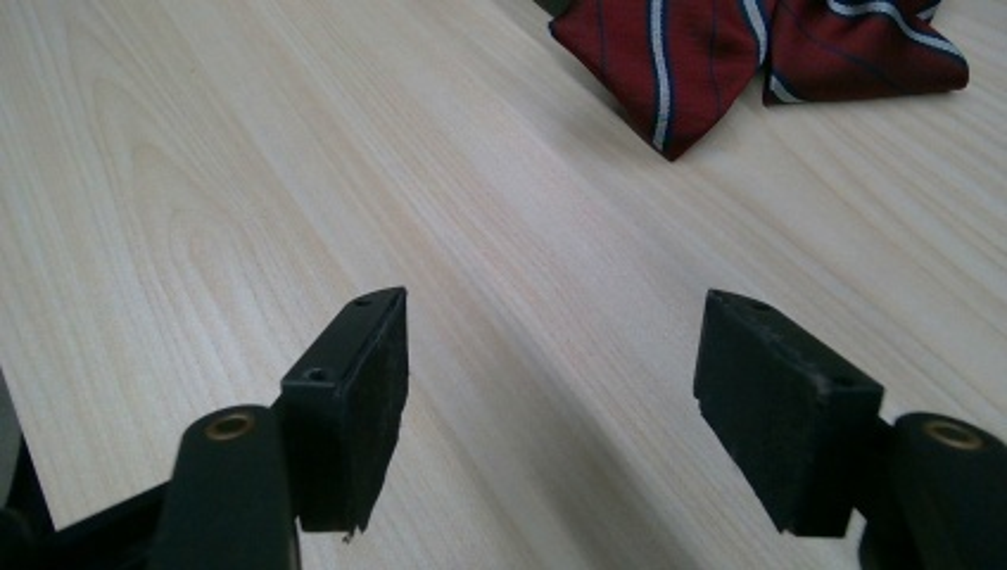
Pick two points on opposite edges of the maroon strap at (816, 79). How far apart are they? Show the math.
Physical size ~ 12.6 cm
Opposite edges: (599, 79), (965, 79)
Size in pixels = 965 - 599 = 366 px
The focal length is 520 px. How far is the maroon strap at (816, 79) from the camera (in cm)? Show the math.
Distance from the camera = focal length * physical size / size in pixels = 520 * 12.6 / 366 = 17.9 cm
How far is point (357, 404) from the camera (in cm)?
7.2
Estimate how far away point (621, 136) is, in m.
0.182
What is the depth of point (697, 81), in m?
0.168
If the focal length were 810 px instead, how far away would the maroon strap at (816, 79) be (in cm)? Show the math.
Distance from the camera = focal length * physical size / size in pixels = 810 * 12.6 / 366 = 27.9 cm
